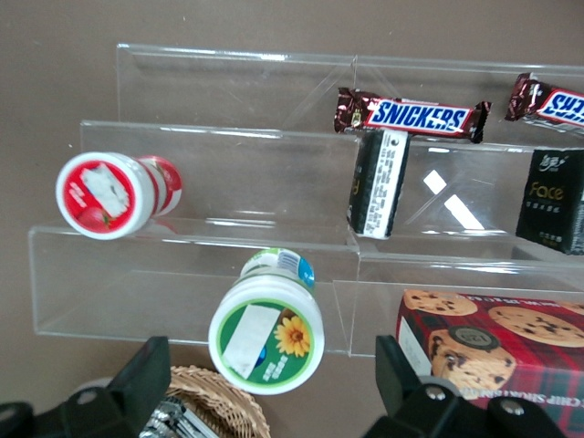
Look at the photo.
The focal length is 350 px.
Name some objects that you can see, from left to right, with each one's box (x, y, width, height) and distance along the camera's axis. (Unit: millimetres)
1. clear acrylic display stand: [29, 45, 555, 311]; 379 mm
2. white red lidded container: [56, 152, 126, 88]; 215 mm
3. brown wicker basket: [167, 366, 103, 72]; 412 mm
4. white green lidded container: [209, 248, 116, 147]; 162 mm
5. Snickers chocolate bar: [334, 88, 157, 55]; 330 mm
6. black box with barcode: [348, 130, 61, 109]; 238 mm
7. red cookie box: [397, 289, 187, 148]; 174 mm
8. Snickers chocolate bar: [506, 73, 78, 62]; 321 mm
9. black box with barcode: [516, 149, 68, 106]; 257 mm

